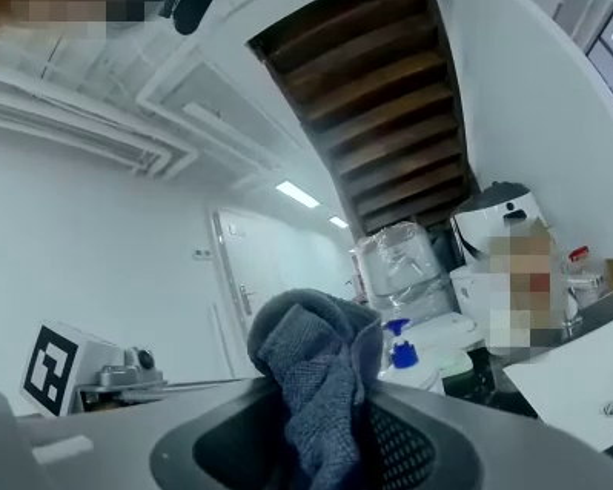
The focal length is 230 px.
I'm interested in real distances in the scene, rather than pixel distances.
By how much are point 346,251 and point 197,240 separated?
146.48 inches

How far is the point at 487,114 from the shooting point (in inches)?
53.15

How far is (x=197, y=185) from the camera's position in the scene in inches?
94.23

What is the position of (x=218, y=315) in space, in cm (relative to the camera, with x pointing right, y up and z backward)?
(-80.5, -63.4, -200.4)

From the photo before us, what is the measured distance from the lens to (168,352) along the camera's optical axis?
4.833 ft

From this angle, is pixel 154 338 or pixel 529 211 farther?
pixel 154 338

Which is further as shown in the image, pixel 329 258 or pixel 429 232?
pixel 329 258

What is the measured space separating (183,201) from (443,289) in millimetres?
2352

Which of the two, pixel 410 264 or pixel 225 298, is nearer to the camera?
pixel 410 264

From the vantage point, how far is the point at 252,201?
320.7 cm

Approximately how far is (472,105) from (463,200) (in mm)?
1042

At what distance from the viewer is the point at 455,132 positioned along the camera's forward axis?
1.804 m

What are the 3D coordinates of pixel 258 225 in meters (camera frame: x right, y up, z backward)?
(-0.646, 0.273, -3.135)

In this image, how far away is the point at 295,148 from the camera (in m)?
2.509

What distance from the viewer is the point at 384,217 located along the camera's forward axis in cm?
249.0

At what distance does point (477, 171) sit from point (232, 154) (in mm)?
2511

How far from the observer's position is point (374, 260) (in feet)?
5.054
